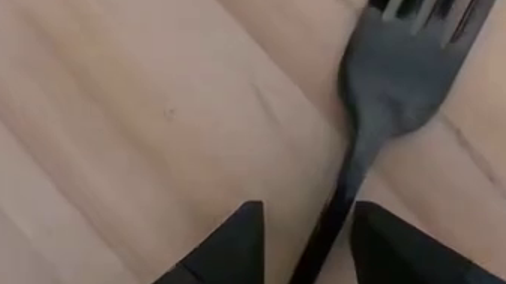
### To center the gripper on the dark fork at pixel <392, 104>, go left or right?
right

### How much do I need to move up or down, in my own frame, to center the gripper on the dark fork at pixel <392, 104>?
28 millimetres up

